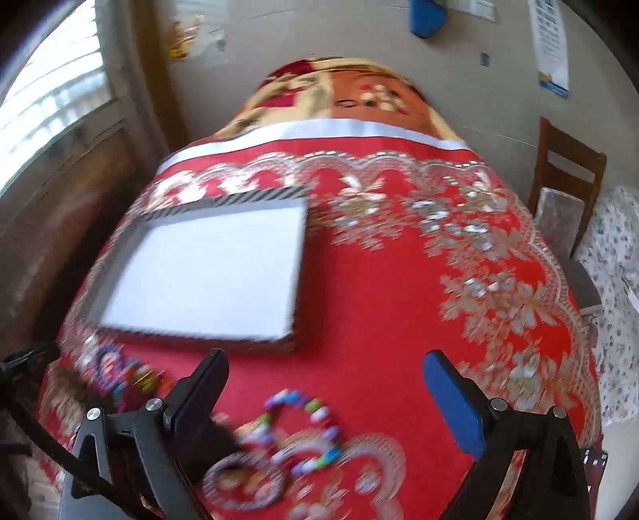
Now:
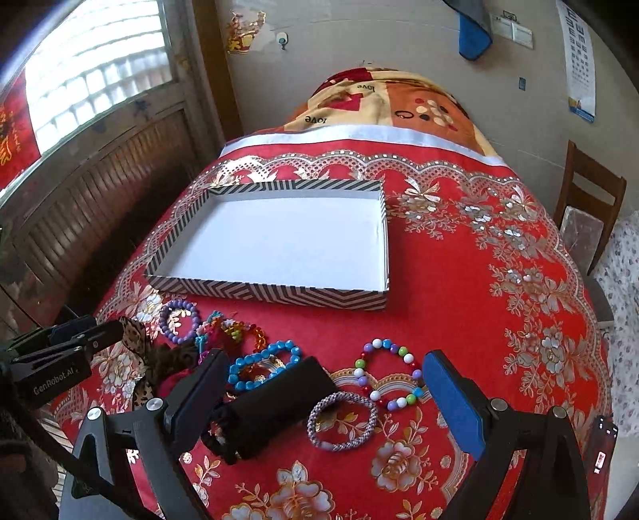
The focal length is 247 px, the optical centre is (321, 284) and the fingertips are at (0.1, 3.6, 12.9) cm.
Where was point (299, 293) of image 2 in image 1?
[200, 342]
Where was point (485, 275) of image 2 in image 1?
[435, 291]
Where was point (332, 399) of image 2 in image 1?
[230, 460]
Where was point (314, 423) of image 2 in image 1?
[215, 482]
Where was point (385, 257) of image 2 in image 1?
[293, 289]
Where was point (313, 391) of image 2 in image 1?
[208, 452]
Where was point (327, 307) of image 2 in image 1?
[231, 353]
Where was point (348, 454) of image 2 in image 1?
[257, 513]
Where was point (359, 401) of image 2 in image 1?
[256, 466]
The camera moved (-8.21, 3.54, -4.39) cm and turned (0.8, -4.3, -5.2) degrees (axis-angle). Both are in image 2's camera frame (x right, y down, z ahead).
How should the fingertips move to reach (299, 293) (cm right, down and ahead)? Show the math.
Match in image 1: (200, 342)
Lens distortion: too large to triangulate
Depth by eye ≈ 25.4 cm
Right of the camera = (x - centre x) · depth / focal length = (299 - 321) · 25.4 / 247 = -2.3 cm
Down from the camera = (y - centre y) · depth / focal length = (293 - 284) · 25.4 / 247 = 0.9 cm
Offset = (right, down, depth) - fingertips = (-2.3, 0.9, 25.4) - (0.1, 3.6, 12.9) = (-2.4, -2.7, 12.5) cm
Would closing now pinch that exact spot? no
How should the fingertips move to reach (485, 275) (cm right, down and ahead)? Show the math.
Match in image 1: (435, 291)
Lens distortion: too large to triangulate
Depth by eye ≈ 27.8 cm
Right of the camera ≈ 22.0 cm
Down from the camera ≈ -1.2 cm
Offset = (right, down, depth) - fingertips = (22.0, -1.2, 27.8) - (0.1, 3.6, 12.9) = (21.9, -4.8, 14.9) cm
Would closing now pinch that exact spot? no
